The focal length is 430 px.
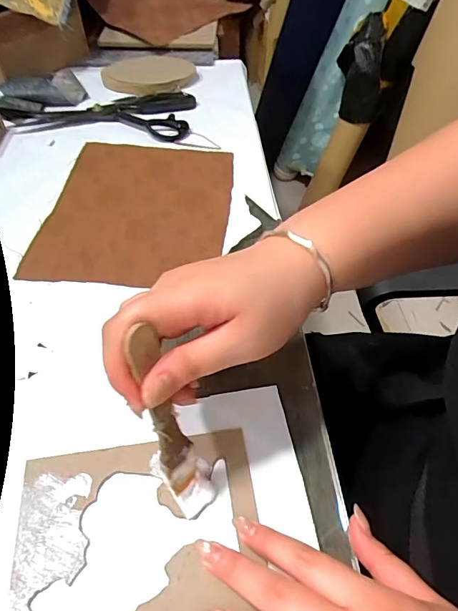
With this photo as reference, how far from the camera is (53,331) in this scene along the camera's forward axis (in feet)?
1.215

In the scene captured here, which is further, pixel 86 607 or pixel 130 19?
pixel 130 19

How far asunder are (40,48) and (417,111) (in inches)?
36.18

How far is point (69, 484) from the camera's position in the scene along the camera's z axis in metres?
0.289

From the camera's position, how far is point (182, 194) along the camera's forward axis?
0.482 m

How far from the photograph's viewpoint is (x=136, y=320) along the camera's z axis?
0.731 feet

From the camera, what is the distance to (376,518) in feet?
1.171

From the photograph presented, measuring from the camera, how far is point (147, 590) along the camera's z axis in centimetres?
25.3

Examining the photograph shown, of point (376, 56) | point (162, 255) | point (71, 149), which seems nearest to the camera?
point (162, 255)

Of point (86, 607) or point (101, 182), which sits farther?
point (101, 182)

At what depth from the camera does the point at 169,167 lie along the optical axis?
51.8 centimetres

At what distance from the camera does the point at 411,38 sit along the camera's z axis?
44.04 inches

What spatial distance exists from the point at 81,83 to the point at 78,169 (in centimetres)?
24.3

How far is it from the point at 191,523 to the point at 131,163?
408 millimetres

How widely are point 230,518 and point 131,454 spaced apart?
8.0 centimetres

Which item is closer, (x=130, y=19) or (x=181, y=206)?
(x=181, y=206)

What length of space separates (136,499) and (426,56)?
1154 millimetres

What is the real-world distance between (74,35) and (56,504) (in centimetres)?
68.7

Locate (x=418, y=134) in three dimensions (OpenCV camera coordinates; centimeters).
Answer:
(52.4, -47.3, 119.9)

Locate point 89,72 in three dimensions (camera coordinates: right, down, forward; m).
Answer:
(-0.222, -0.372, 0.694)

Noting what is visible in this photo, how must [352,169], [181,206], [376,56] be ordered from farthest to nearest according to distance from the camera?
[352,169] → [376,56] → [181,206]

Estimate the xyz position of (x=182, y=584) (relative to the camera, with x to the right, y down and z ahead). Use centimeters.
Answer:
(-2.8, 16.4, 25.5)

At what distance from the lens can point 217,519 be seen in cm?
27.8
